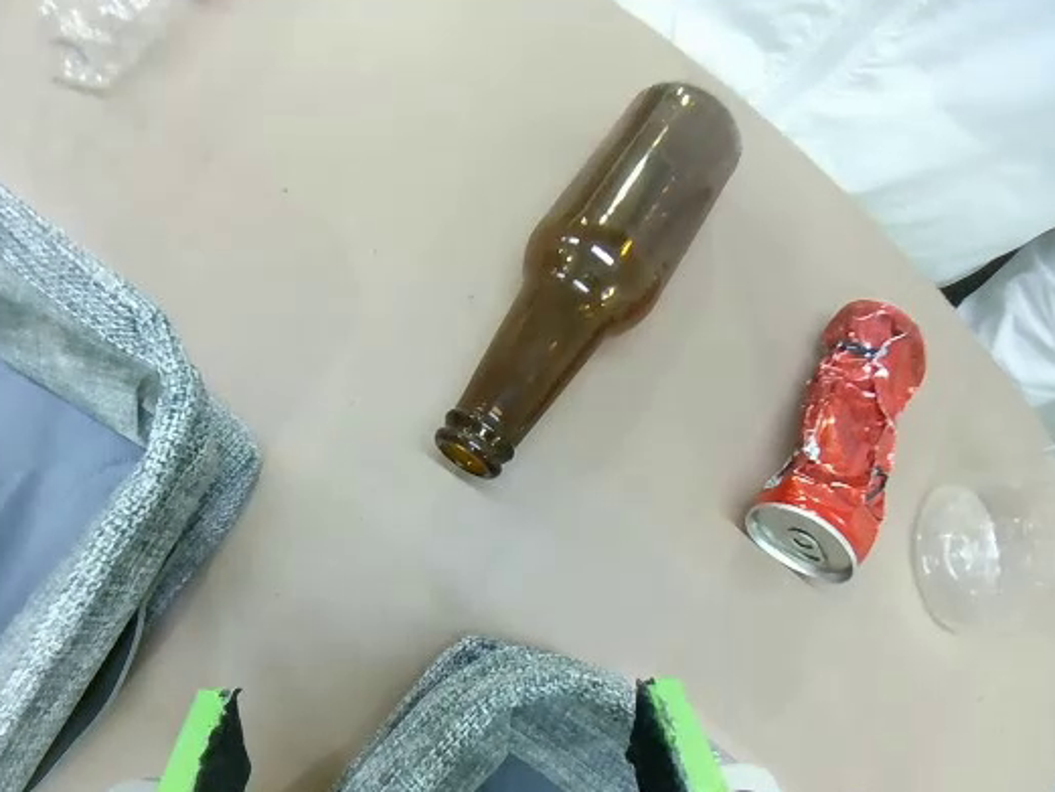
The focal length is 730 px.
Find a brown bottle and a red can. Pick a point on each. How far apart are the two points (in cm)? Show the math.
Brown bottle: at (598, 274), depth ≈ 25.3 cm
Red can: at (841, 442), depth ≈ 27.2 cm
Gap across the image ≈ 12.5 cm
Depth gap = 27.2 − 25.3 = 1.9 cm
Straight-line distance = √(gap across the image² + depth gap²) = √(12.5² + 1.9²) = 12.6 cm
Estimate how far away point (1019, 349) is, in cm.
35.1
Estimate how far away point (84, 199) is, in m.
0.270
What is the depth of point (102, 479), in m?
0.254
